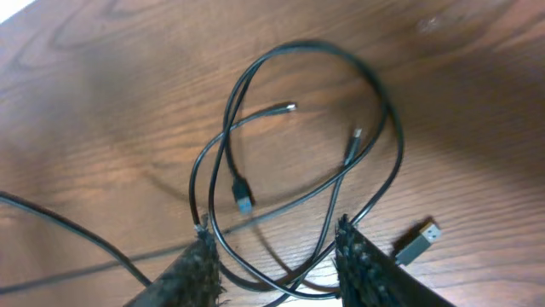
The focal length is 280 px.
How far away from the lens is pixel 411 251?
219mm

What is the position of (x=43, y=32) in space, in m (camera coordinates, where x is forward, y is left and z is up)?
(0.426, 0.353, 0.185)

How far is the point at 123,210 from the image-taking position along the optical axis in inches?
12.74

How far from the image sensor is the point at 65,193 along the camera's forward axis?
0.360 m

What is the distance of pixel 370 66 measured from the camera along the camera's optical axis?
0.833 ft

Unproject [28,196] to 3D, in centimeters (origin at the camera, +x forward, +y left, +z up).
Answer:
(38.2, 33.7, -6.2)

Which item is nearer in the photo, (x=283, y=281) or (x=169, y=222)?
(x=283, y=281)

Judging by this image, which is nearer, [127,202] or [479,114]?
[479,114]

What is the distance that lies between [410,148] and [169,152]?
0.247 metres

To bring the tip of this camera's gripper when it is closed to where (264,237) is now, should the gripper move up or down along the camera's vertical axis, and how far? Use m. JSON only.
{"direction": "down", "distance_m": 0.046}

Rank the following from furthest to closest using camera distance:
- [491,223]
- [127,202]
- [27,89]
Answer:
1. [27,89]
2. [127,202]
3. [491,223]

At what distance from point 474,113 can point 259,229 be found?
0.210 m

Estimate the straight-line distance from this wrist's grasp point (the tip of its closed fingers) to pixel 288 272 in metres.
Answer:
0.175

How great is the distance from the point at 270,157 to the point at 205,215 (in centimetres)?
9.2

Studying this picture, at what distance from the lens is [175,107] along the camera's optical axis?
1.051ft

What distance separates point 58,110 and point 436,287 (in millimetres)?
493

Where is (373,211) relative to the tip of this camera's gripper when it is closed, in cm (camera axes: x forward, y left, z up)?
(14.1, -8.9, -1.6)

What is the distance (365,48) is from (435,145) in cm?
10.8

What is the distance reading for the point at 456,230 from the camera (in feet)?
0.703

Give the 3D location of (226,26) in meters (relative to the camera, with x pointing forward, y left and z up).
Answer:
(0.314, 0.050, 0.144)

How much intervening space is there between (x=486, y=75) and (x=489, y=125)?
0.137 ft

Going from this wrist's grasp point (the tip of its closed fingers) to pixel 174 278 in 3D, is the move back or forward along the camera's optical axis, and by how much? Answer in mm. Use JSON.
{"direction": "back", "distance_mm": 28}

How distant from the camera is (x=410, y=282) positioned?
60 millimetres

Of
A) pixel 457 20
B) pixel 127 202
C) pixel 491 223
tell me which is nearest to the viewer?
pixel 491 223

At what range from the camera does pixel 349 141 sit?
0.251m

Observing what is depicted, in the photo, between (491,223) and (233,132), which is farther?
(233,132)

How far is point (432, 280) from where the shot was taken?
0.215 metres
